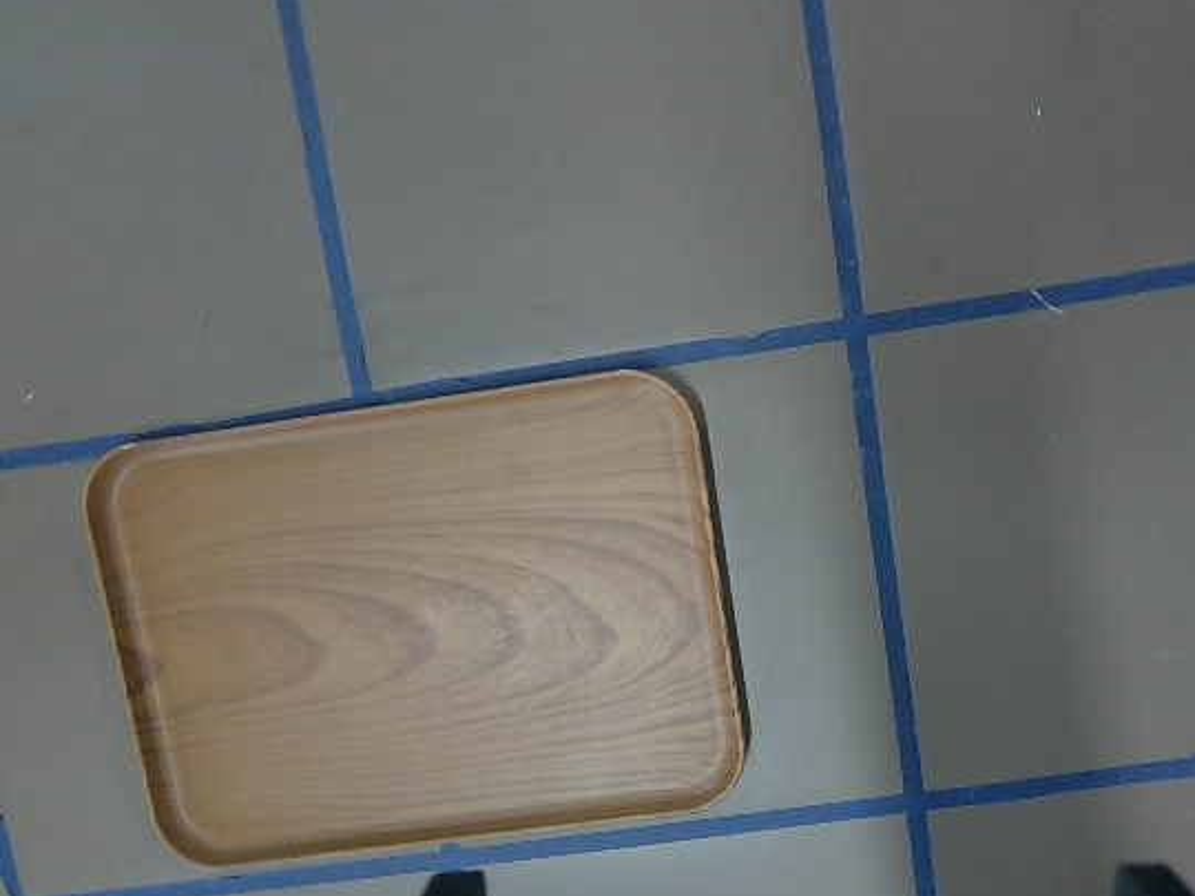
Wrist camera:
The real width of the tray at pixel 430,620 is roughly 312 mm.
